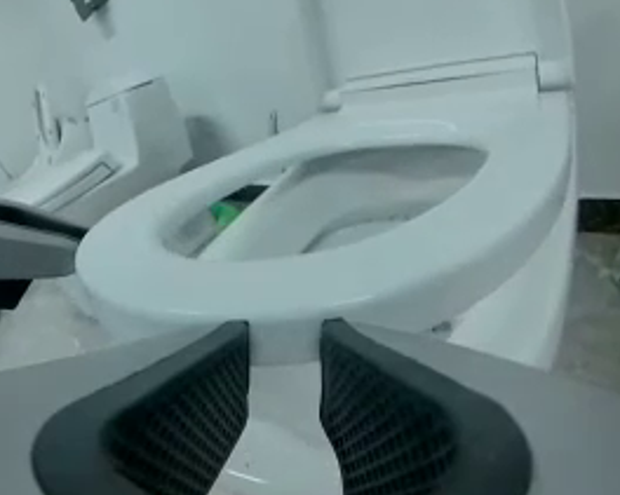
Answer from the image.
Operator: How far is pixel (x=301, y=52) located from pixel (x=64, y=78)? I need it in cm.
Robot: 186.8 centimeters
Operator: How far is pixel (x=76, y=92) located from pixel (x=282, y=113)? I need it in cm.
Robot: 164.6 centimeters
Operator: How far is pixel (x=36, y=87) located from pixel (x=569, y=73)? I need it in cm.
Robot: 205.7 centimeters
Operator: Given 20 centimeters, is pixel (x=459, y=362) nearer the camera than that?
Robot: Yes
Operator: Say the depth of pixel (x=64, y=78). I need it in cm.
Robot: 177.7 centimeters
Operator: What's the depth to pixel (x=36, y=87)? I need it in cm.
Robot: 136.4 centimeters
